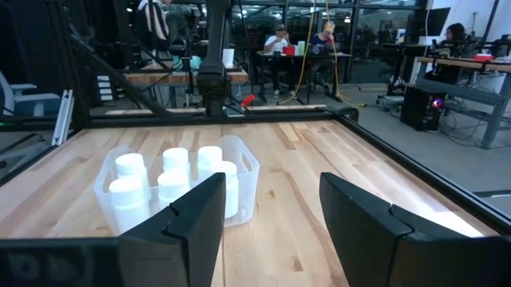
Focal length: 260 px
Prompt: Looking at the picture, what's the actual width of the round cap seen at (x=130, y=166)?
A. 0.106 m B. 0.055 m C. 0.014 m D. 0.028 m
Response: D.

